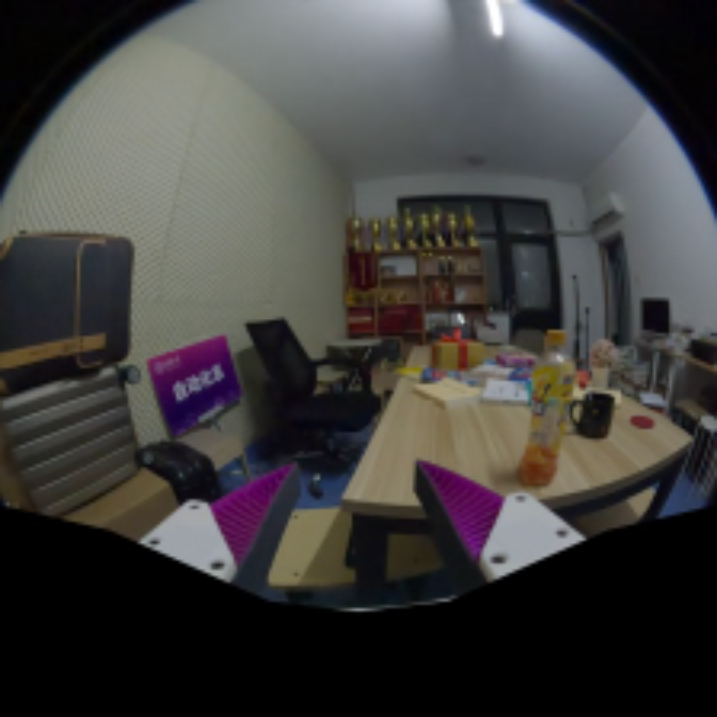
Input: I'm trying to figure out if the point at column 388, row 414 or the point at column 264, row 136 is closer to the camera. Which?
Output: point at column 388, row 414
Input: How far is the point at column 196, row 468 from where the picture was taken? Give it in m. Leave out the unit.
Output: 0.8
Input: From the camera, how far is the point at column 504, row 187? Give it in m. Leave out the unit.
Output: 2.6
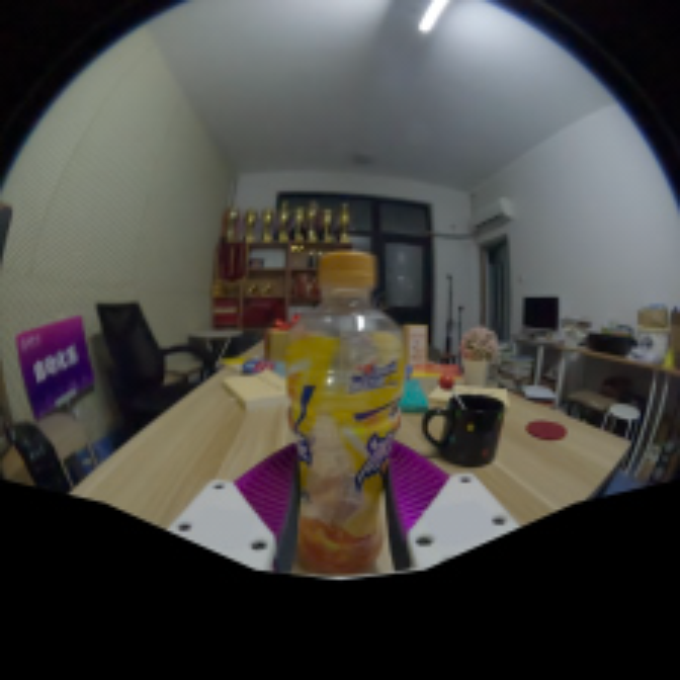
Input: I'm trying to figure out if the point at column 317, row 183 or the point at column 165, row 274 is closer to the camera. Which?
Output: point at column 165, row 274
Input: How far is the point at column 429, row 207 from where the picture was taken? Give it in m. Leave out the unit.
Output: 3.1
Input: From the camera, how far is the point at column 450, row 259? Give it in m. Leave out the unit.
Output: 3.1
